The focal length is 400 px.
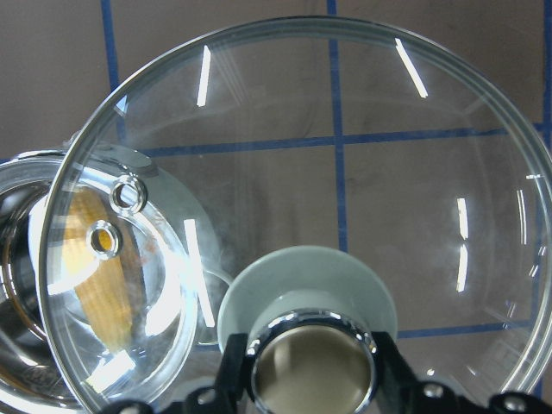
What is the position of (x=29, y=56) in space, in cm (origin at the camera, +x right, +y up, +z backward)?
(-27.8, 16.3, -43.7)

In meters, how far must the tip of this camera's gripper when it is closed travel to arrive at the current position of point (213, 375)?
0.129

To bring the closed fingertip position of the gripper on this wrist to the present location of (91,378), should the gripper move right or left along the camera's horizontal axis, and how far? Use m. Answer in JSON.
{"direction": "left", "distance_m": 0.105}

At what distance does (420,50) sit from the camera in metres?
0.175

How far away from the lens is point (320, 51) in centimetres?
38.6

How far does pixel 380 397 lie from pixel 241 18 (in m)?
0.410

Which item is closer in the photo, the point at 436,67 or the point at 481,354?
the point at 436,67

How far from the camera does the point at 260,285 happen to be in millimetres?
149

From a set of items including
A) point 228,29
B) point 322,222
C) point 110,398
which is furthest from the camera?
point 322,222

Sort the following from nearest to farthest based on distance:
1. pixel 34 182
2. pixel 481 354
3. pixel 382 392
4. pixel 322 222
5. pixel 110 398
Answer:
1. pixel 382 392
2. pixel 110 398
3. pixel 34 182
4. pixel 481 354
5. pixel 322 222

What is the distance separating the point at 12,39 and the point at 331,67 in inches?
13.81

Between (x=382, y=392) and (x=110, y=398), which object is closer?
(x=382, y=392)

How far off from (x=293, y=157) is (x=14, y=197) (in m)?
0.279

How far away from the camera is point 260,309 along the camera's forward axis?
0.150 meters

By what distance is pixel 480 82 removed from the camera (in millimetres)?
174

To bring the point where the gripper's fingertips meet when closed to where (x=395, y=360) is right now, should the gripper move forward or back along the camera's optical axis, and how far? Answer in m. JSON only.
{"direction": "back", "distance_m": 0.029}

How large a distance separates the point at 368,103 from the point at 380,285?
12.41 inches

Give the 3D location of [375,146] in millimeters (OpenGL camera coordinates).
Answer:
(107, 66, -453)

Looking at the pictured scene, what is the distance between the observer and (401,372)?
123 millimetres

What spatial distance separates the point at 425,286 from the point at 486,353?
0.101 meters

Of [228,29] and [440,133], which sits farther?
[440,133]

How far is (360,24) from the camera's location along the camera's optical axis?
0.170m

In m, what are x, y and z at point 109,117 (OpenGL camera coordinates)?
(-0.073, 0.037, -0.170)

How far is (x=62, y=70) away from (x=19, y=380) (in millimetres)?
326

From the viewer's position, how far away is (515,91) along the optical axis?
0.451m

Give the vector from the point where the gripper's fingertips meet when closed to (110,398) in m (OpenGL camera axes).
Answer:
(-0.101, -0.043, -0.050)

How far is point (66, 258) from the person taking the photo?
186 mm
